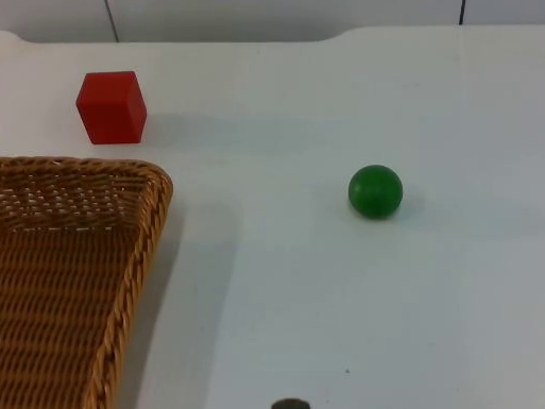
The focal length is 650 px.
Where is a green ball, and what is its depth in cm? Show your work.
Location: (374, 190)
Edge pixels: (347, 192), (403, 192)
Size in pixels = 403 - 347 = 56 px
True size ≈ 4.4 cm
Distance = focal length * true size / size in pixels = 650 * 4.4 / 56 = 51.1 cm
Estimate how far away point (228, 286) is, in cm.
50.5
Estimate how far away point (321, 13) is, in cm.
74.1
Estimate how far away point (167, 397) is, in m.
0.445
